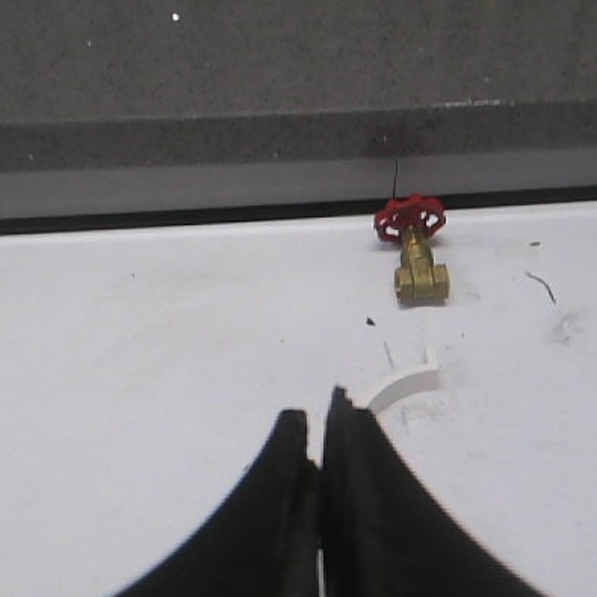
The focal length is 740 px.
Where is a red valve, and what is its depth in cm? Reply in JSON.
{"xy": [423, 212], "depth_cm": 51.7}
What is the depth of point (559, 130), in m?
0.531
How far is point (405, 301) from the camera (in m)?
0.505
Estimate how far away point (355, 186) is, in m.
0.560
